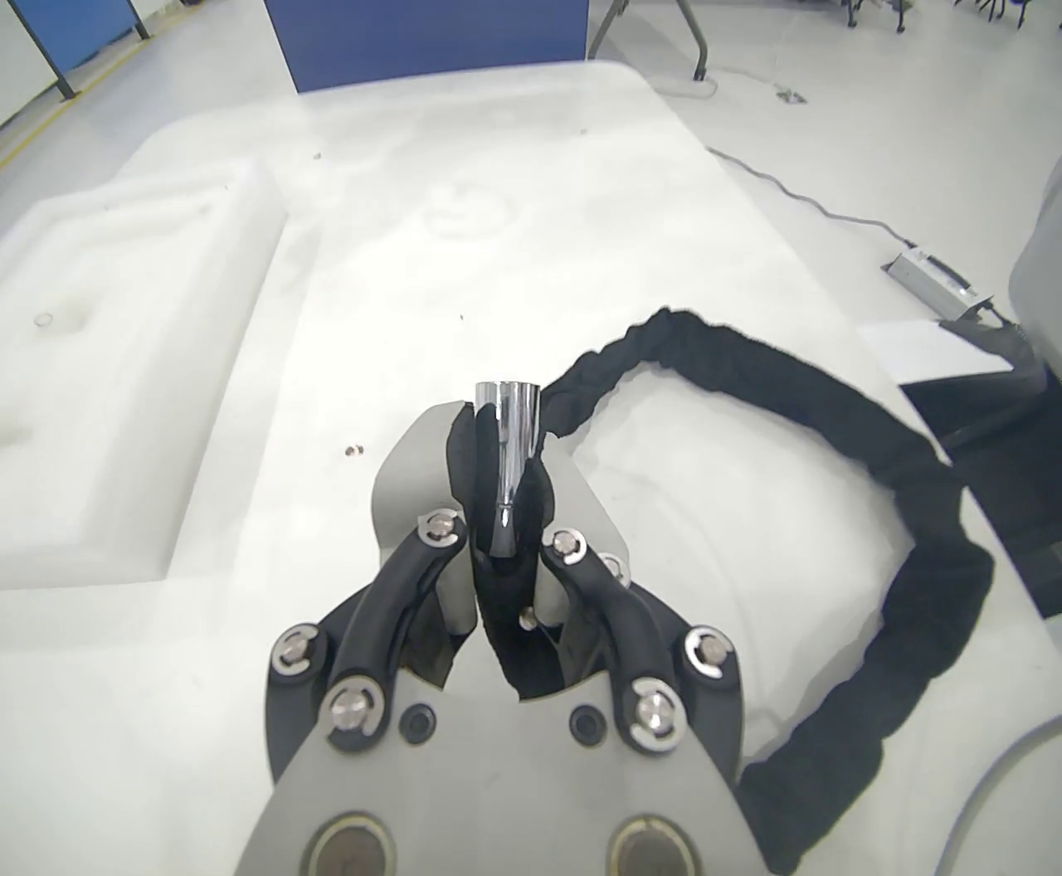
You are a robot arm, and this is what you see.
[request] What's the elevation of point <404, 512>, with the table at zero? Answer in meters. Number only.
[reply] 0.083
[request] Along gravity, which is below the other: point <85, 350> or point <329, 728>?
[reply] point <85, 350>
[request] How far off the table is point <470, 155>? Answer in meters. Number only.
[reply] 0.000
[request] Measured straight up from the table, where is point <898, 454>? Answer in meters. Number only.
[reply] 0.022
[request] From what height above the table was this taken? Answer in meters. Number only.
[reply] 0.167
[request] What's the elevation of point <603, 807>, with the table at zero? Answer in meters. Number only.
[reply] 0.098
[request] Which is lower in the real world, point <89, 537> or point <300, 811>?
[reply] point <89, 537>
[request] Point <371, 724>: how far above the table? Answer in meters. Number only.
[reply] 0.098
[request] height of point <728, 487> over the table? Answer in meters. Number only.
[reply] 0.000
